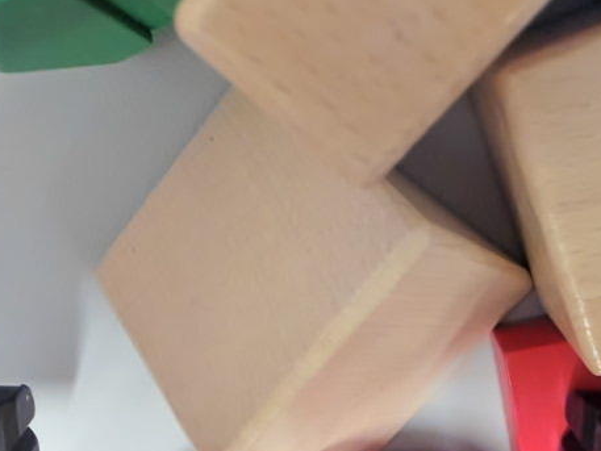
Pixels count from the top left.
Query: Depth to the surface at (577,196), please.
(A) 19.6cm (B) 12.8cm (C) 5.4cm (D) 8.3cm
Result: D
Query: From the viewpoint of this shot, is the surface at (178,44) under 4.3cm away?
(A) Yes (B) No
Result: B
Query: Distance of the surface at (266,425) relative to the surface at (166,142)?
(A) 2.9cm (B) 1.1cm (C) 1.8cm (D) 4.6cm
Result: D
